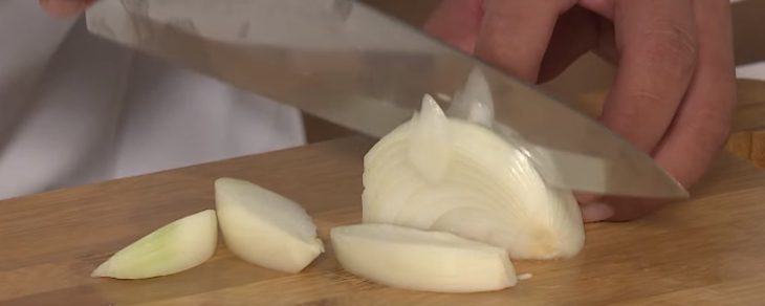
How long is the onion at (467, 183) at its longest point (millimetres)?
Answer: 78mm.
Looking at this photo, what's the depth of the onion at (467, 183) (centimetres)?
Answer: 59.3cm.
